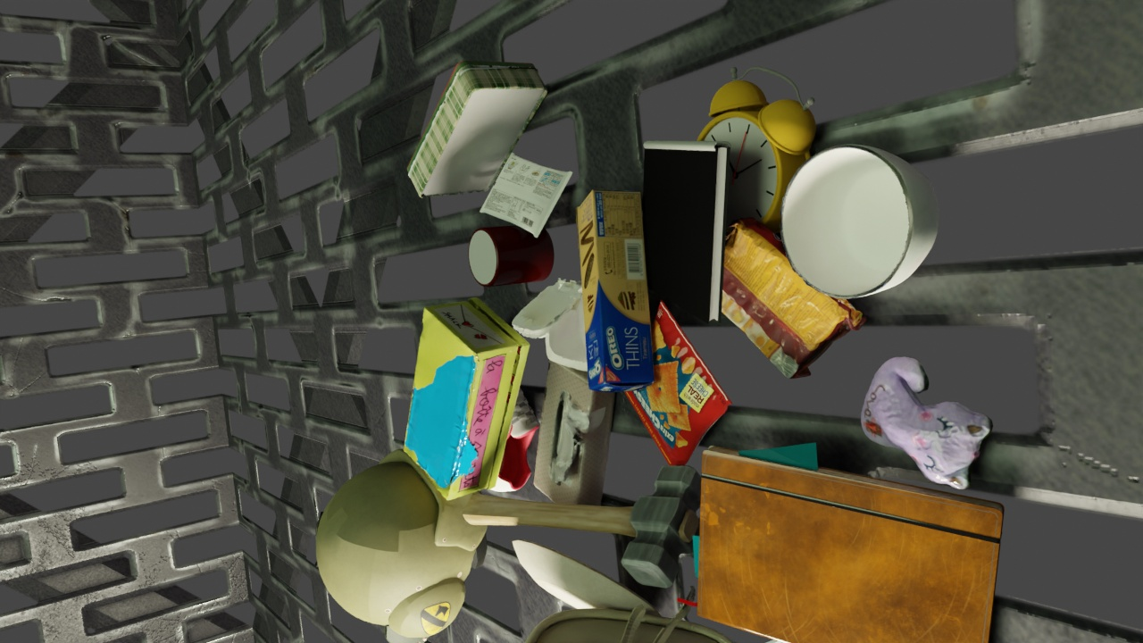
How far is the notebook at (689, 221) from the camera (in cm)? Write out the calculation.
Endpoints: (687, 142), (681, 324)
Physical size ≈ 17.0 cm
Size in pixels = sqrt((687 - 681)^2 + (324 - 142)^2) = 182 px
Focal length ≈ 820 px
Depth = focal length * physical size / size in pixels = 820 * 17.0 / 182 = 76.6 cm
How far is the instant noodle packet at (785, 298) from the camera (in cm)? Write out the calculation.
Endpoints: (729, 227), (847, 332)
Physical size ≈ 13.6 cm
Size in pixels = sqrt((847 - 729)^2 + (332 - 227)^2) = 158 px
Depth = focal length * physical size / size in pixels = 820 * 13.6 / 158 = 70.6 cm
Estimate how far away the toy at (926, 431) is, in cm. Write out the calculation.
Endpoints: (870, 382), (978, 455)
Physical size ≈ 10.0 cm
Size in pixels = sqrt((978 - 870)^2 + (455 - 382)^2) = 130 px
Depth = focal length * physical size / size in pixels = 820 * 10.0 / 130 = 63.1 cm
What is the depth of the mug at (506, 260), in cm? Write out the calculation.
Endpoints: (468, 256), (554, 256)
Physical size ≈ 10.9 cm
Size in pixels = 554 - 468 = 86 px
Depth = focal length * physical size / size in pixels = 820 * 10.9 / 86 = 103.9 cm
